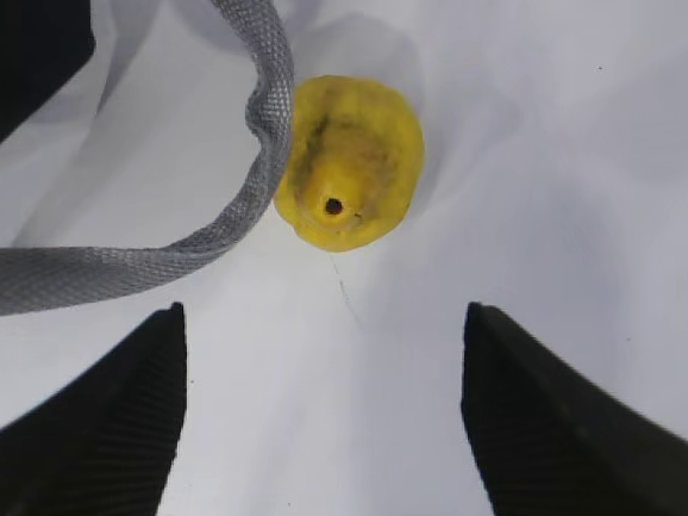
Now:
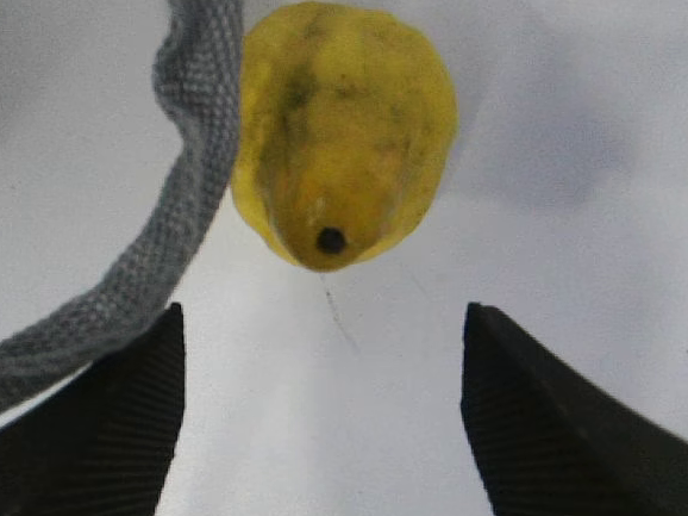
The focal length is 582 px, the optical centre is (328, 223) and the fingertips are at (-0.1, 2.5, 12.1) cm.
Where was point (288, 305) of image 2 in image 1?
[311, 289]
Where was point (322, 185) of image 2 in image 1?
[329, 174]
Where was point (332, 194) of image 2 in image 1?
[335, 179]
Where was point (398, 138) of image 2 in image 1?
[378, 152]
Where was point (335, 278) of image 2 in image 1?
[343, 260]
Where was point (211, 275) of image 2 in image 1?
[258, 262]
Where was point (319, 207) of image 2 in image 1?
[327, 186]
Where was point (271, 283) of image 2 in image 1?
[299, 270]
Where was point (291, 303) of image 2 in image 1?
[313, 287]
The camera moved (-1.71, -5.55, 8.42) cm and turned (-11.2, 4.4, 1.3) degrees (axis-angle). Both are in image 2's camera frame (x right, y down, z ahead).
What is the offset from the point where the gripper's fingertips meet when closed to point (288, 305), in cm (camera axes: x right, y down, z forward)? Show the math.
Same point in image 1: (311, 289)
Lens distortion: small
Corrected for the turn = (311, 289) rotated by (11.2, -4.4, -1.3) degrees = (266, 176)
Shift in y = 176 - 305 = -129 px
Pixels from centre = 176 - 223 = -47 px
Depth = (focal length · move down - pixels from centre · move ahead) / shift = (582 · (-5.55) - (-47) · 8.42) / (-129) = (-3230.1 - (-395.74)) / (-129) = -2834.36 / (-129) = 22.0 cm
Right of the camera = (x - centre x) · depth / focal length = (288 - 328) · 22.0 / 582 = -1.5 cm
Down from the camera = (y - centre y) · depth / focal length = (305 - 223) · 22.0 / 582 = 3.1 cm
From the fingertips = (right, down, depth) - fingertips = (-1.5, 3.1, 22.0) - (-0.1, 2.5, 12.1) = (-1.4, 0.6, 9.9) cm
Between the fingers? no
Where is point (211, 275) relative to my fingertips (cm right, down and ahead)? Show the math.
Same point in image 1: (258, 262)
Lens distortion: small
Corrected for the turn = (258, 262) rotated by (11.2, -4.4, -1.3) degrees = (211, 150)
Shift in y = 150 - 275 = -125 px
Pixels from centre = 150 - 223 = -73 px
Depth = (focal length · move down - pixels from centre · move ahead) / shift = (582 · (-5.55) - (-73) · 8.42) / (-125) = (-3230.1 - (-614.66)) / (-125) = -2615.44 / (-125) = 20.9 cm
Right of the camera = (x - centre x) · depth / focal length = (211 - 328) · 20.9 / 582 = -4.2 cm
Down from the camera = (y - centre y) · depth / focal length = (275 - 223) · 20.9 / 582 = 1.9 cm
From the fingertips = (right, down, depth) - fingertips = (-4.2, 1.9, 20.9) - (-0.1, 2.5, 12.1) = (-4.1, -0.6, 8.8) cm
Between the fingers? no
